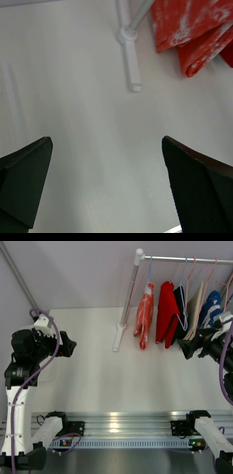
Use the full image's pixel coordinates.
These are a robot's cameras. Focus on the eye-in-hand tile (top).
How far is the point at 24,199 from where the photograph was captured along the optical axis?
9.8cm

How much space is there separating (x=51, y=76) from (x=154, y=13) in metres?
0.377

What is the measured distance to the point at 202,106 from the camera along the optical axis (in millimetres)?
561

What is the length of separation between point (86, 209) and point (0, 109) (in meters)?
0.311

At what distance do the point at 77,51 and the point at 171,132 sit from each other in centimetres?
34.3

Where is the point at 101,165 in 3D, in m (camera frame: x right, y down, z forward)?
(-0.037, 0.117, 0.452)

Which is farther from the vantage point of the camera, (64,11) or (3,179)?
(64,11)

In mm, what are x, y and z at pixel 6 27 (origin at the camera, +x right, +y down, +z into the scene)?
(-311, -253, 513)

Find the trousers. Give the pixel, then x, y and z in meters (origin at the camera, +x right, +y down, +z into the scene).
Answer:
[196,31], at (0.180, -0.191, 0.437)

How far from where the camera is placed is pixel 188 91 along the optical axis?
1.864 feet

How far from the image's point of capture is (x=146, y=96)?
534 mm

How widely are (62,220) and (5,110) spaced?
0.944ft

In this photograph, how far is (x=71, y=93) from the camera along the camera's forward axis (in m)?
0.492

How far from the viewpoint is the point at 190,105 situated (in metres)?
0.554

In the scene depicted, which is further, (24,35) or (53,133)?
(24,35)

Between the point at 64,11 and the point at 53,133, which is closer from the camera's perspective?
the point at 53,133

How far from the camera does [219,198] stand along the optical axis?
7.5 cm

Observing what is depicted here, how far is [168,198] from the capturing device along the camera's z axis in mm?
462
